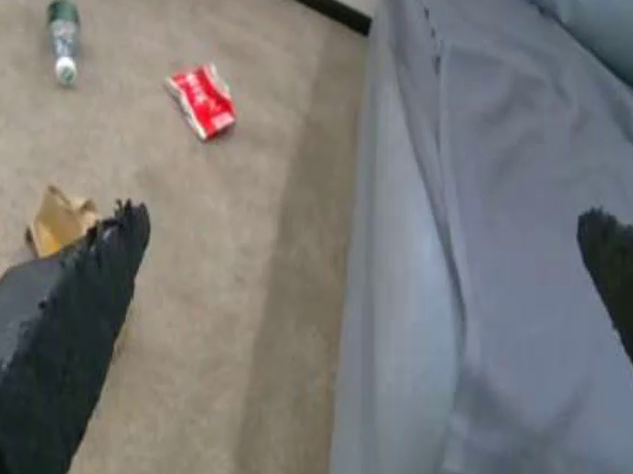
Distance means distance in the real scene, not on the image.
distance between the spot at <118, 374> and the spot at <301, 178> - 501 millimeters
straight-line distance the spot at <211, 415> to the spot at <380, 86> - 429 millimeters
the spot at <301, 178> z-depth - 1013 millimeters
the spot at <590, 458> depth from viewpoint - 296 millimeters
